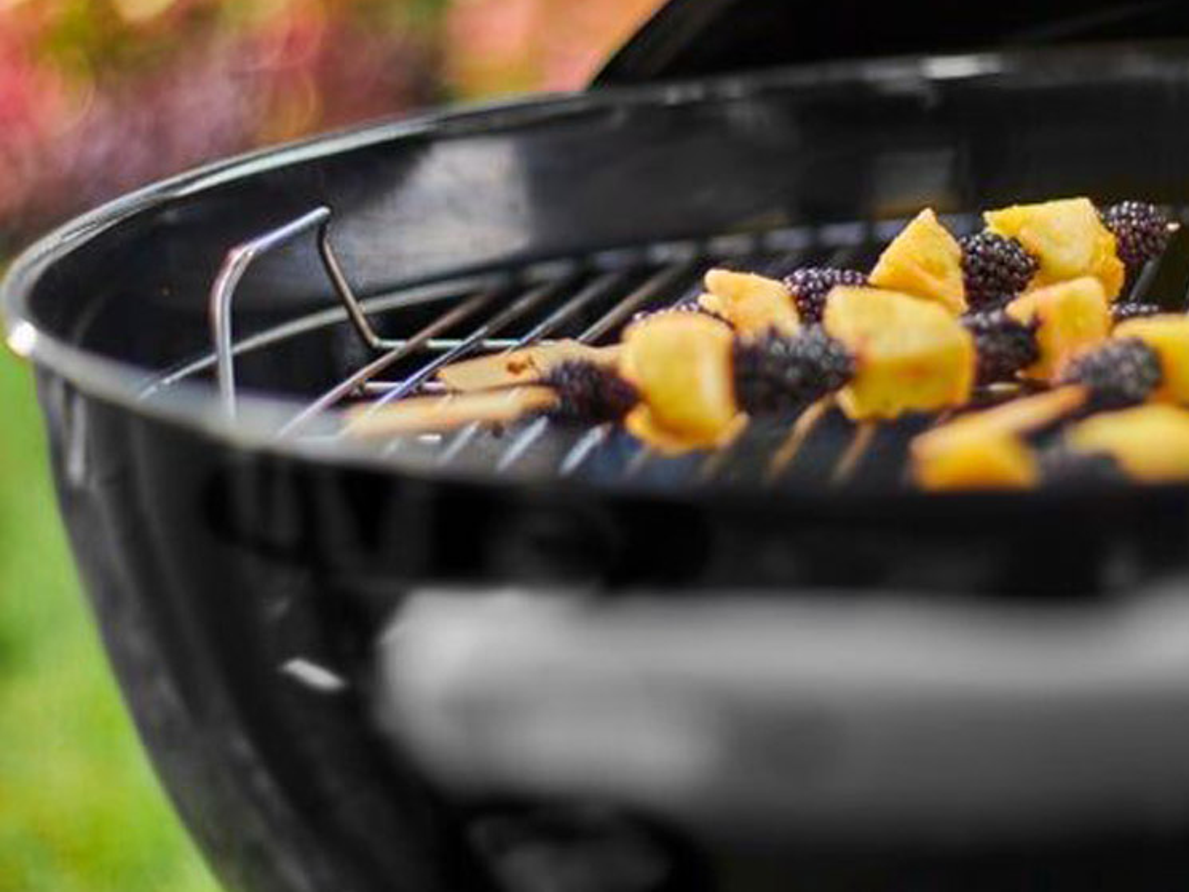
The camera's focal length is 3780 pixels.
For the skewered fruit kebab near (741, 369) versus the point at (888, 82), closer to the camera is the skewered fruit kebab near (741, 369).
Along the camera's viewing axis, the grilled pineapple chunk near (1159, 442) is 80.4 cm out.
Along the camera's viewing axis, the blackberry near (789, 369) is 89.2 cm out.
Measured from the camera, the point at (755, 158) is 110.0 cm away.
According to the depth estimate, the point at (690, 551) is 71.2 cm from the camera.
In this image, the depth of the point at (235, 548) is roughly 76.8 cm.
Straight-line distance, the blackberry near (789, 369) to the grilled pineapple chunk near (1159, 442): 11.7 cm.
